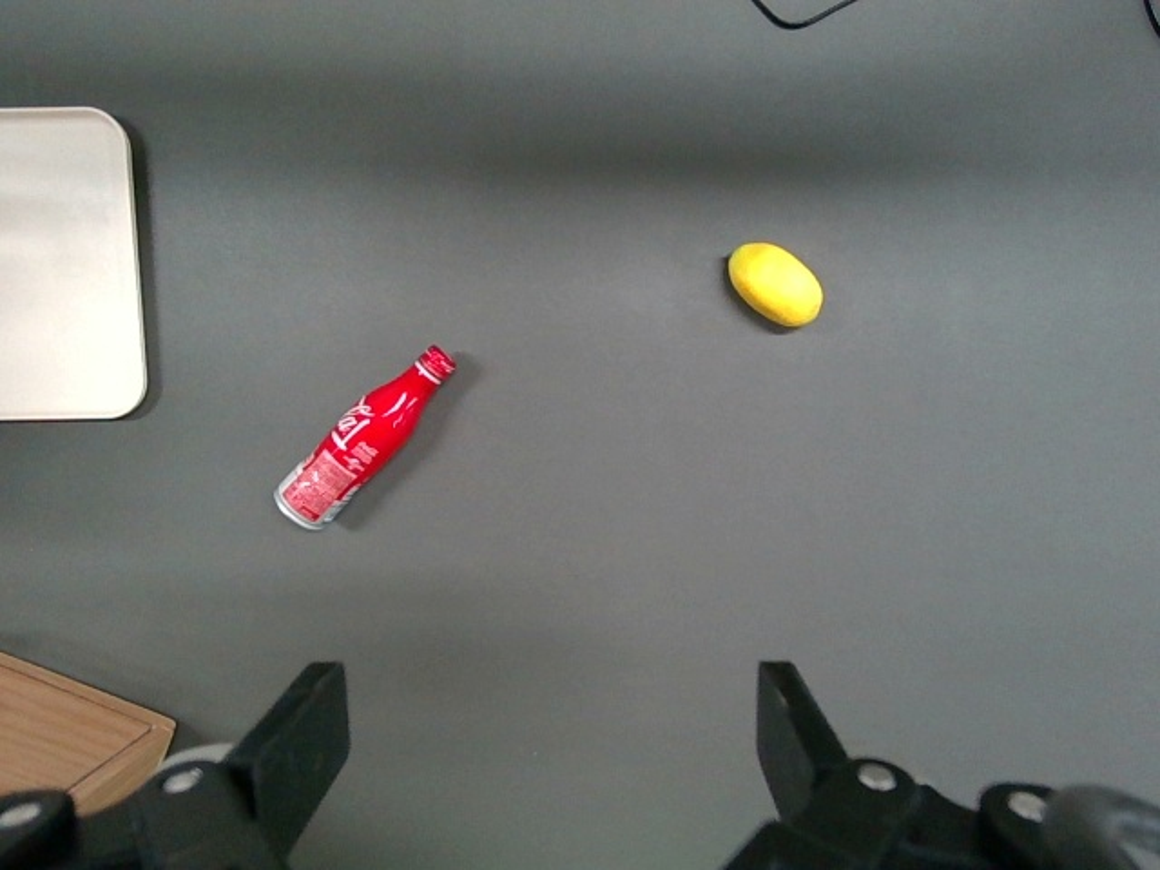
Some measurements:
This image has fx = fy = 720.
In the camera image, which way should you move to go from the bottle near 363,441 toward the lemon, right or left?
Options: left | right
right
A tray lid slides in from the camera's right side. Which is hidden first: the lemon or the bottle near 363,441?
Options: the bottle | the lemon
the lemon
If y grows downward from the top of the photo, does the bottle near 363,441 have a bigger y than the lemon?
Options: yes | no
yes
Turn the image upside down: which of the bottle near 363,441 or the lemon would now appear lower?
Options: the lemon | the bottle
the lemon
